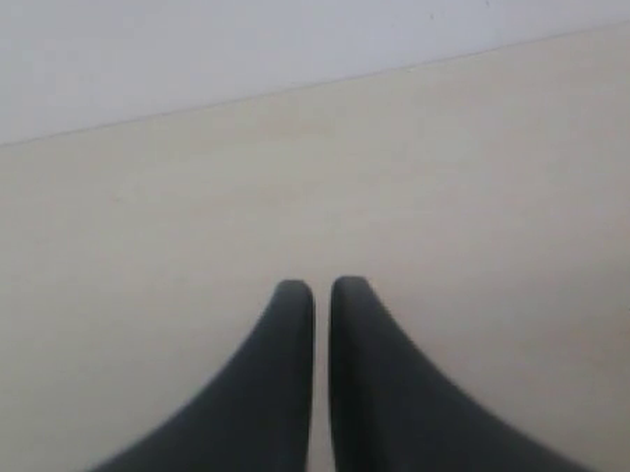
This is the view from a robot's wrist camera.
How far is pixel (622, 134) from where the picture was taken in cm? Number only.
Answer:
50.2
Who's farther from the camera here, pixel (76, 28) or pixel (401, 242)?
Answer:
pixel (76, 28)
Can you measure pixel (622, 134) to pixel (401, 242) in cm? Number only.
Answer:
19.2
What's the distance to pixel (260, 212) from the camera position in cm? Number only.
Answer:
51.9
